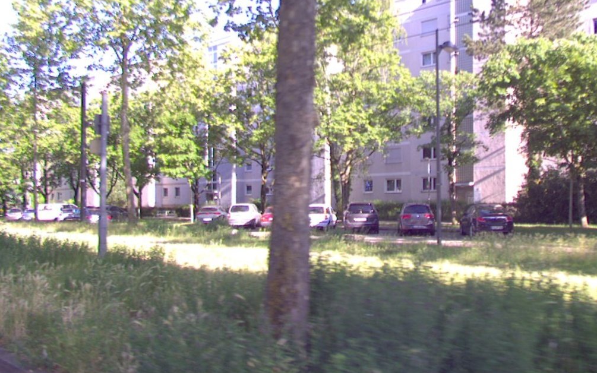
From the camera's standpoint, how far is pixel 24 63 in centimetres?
4155

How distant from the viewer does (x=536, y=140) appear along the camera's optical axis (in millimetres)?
24123

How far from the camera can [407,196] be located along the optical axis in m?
53.4

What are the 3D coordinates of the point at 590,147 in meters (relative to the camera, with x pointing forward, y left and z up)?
(24.44, -12.74, 1.69)

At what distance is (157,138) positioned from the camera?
166ft

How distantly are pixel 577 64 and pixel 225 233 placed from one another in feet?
50.7

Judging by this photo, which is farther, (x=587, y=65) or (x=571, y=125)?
(x=587, y=65)

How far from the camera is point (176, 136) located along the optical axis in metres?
45.9

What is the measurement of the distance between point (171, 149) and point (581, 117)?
3036 centimetres

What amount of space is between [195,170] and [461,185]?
20827 mm

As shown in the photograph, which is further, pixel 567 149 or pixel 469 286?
pixel 567 149

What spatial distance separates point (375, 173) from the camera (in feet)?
185

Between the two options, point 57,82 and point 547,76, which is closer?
point 547,76

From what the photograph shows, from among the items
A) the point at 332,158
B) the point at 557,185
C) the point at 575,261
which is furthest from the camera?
the point at 332,158

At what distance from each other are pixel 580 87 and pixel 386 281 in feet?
60.7

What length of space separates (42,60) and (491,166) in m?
32.4

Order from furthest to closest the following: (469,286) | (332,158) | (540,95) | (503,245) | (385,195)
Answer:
1. (385,195)
2. (332,158)
3. (540,95)
4. (503,245)
5. (469,286)

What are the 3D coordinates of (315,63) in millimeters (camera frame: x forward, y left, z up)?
(4341, -132, 867)

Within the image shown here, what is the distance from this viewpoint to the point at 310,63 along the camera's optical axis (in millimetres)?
4315

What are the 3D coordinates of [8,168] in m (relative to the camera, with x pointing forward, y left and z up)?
(71.85, 32.08, 1.95)

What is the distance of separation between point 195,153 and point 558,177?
25834 mm

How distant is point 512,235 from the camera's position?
51.1 ft

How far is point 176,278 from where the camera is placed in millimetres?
8710
